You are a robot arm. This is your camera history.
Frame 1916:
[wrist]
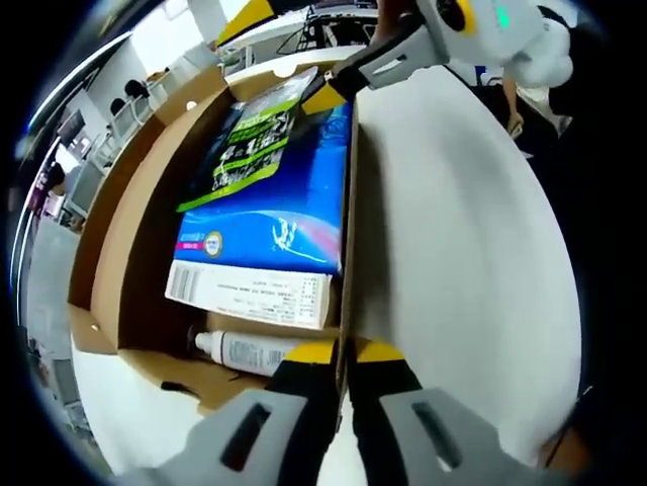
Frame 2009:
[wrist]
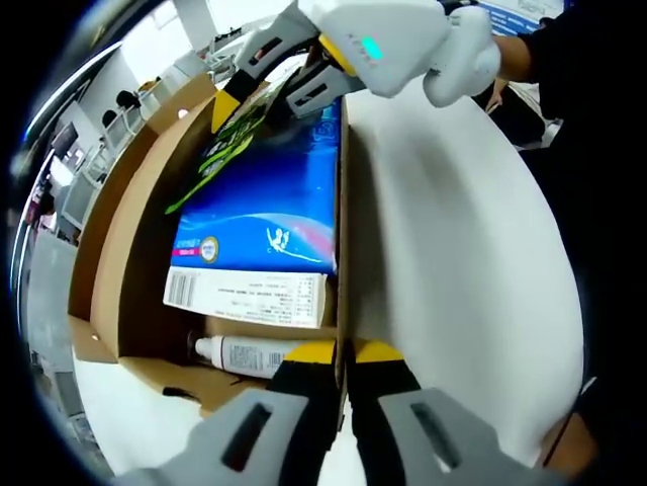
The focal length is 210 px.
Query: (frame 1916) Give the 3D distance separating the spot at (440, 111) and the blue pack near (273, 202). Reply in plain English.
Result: distance from the spot at (440, 111) to the blue pack near (273, 202) is roughly 28.3 centimetres
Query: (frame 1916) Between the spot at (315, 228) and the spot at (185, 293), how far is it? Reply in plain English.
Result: The 3D distance between the spot at (185, 293) and the spot at (315, 228) comes to 9.5 centimetres.
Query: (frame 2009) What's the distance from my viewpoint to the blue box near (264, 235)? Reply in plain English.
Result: The depth of the blue box near (264, 235) is 12.5 centimetres.
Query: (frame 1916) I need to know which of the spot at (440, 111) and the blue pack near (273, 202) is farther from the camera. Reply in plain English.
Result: Between the spot at (440, 111) and the blue pack near (273, 202), the object deeper in the scene is the spot at (440, 111).
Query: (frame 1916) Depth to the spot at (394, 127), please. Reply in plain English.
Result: The spot at (394, 127) appears at a camera distance of 23.7 centimetres.
